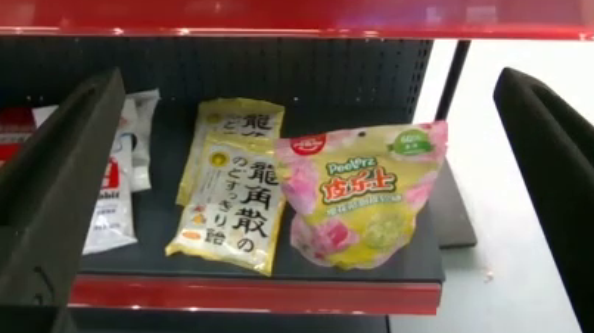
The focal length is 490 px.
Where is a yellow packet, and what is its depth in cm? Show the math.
Pixel: (230, 221)
Edge pixels: (192, 193), (281, 212)
Apparent size = √((281 − 192)² + (212 − 193)²) = 91 px
Actual size ≈ 12.0 cm
Depth = focal length × actual size / apparent size = 490 × 12.0 / 91 = 64.6 cm
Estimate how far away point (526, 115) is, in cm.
11.0
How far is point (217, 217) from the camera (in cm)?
61.9
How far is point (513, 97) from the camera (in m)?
0.12
